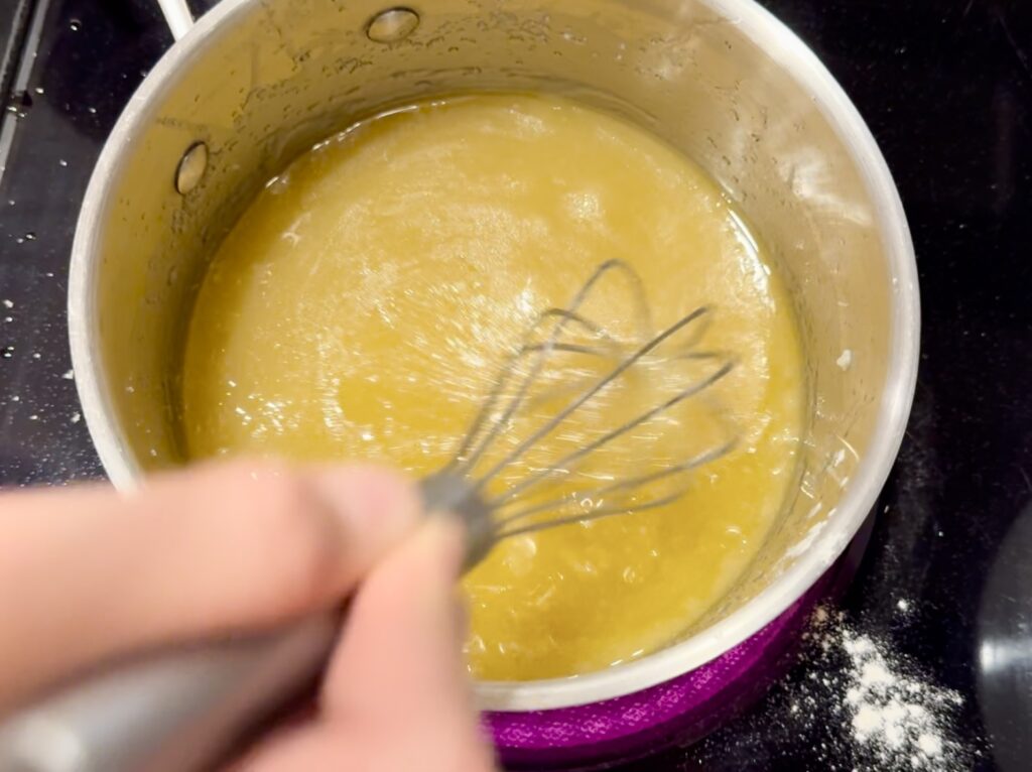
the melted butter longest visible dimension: 0.145 m
